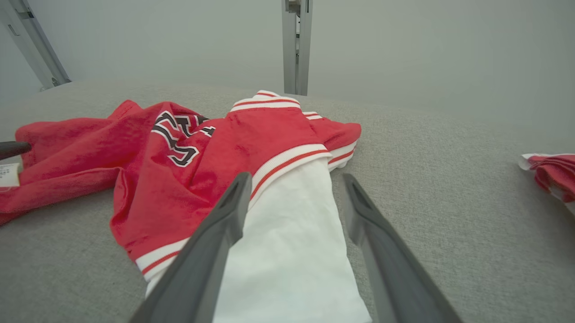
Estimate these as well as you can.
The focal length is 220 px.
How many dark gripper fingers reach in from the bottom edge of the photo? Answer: Two
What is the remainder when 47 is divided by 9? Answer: 2
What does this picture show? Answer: A red and white striped garment with black lettering lies on a grey surface below a pair of dark gripper fingers, with more red and white cloth at the right edge.
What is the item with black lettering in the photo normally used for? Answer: Wearing as clothing
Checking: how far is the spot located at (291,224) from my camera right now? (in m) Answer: 0.158 m
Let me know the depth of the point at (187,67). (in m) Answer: 0.731 m
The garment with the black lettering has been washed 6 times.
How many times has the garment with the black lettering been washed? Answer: 6 times
